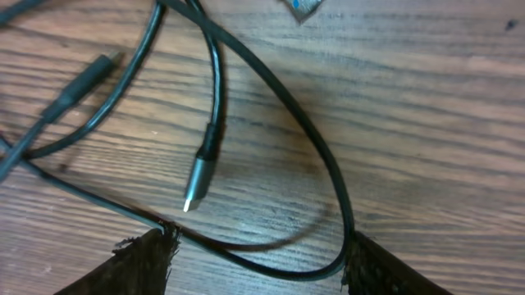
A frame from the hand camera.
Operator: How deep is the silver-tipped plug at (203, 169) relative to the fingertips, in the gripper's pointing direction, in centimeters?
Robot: 3.6 centimeters
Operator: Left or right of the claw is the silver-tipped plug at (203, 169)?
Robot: left
